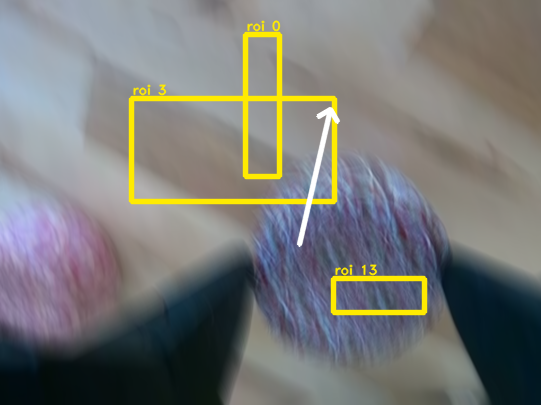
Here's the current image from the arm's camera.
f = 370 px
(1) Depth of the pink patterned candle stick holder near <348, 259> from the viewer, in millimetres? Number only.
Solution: 104
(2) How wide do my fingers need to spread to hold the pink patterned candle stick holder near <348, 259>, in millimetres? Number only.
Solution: 54
